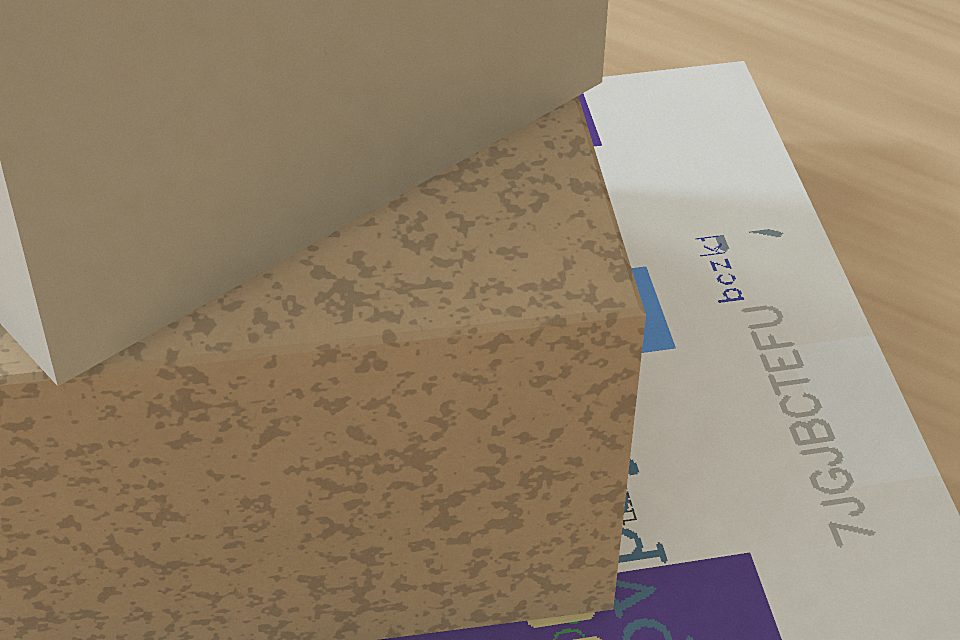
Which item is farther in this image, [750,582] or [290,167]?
[750,582]

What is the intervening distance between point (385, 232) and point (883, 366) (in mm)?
109

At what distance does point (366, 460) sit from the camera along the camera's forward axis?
0.723 ft

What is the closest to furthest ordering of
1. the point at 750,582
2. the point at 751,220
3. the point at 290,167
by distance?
the point at 290,167
the point at 750,582
the point at 751,220

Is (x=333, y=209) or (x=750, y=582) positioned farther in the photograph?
(x=750, y=582)

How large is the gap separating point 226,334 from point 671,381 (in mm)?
102

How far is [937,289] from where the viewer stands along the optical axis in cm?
32.8

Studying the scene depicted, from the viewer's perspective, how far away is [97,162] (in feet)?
0.60

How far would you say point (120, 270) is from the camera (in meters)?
0.19

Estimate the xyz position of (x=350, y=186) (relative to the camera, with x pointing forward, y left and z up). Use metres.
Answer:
(0.213, 0.016, 0.016)

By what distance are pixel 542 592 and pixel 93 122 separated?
10.4 cm

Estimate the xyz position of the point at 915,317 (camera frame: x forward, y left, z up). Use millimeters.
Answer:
(323, -81, 0)

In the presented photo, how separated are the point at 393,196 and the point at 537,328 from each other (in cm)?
2.8

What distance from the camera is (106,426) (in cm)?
20.8

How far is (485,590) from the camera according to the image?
24.5 centimetres

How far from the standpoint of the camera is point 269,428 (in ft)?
0.70

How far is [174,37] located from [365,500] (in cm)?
7.3

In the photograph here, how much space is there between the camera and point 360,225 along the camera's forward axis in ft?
0.71

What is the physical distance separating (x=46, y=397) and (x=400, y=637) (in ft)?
0.24

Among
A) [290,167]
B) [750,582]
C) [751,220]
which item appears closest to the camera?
[290,167]

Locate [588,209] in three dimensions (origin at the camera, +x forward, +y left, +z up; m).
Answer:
(0.220, -0.014, 0.014)

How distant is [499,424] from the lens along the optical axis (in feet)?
0.72
